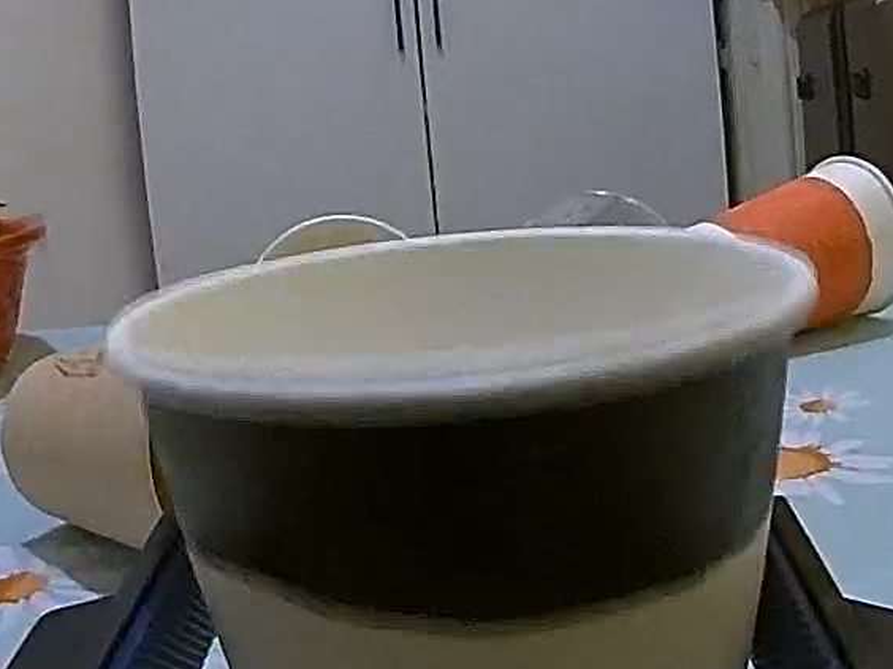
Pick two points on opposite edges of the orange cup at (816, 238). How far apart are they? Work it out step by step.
Actual size ≈ 6.4 cm
Edges: (788, 182), (854, 314)
Size in pixels = √((854 - 788)² + (314 - 182)²) = 148 px
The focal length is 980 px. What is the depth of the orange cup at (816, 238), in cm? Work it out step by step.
Distance from the camera = focal length × actual size / size in pixels = 980 × 6.4 / 148 = 42.4 cm
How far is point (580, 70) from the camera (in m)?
1.62
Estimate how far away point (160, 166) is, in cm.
164.8
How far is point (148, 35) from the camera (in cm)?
161.1
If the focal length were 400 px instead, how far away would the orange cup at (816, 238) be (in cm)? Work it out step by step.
Distance from the camera = focal length × actual size / size in pixels = 400 × 6.4 / 148 = 17.3 cm
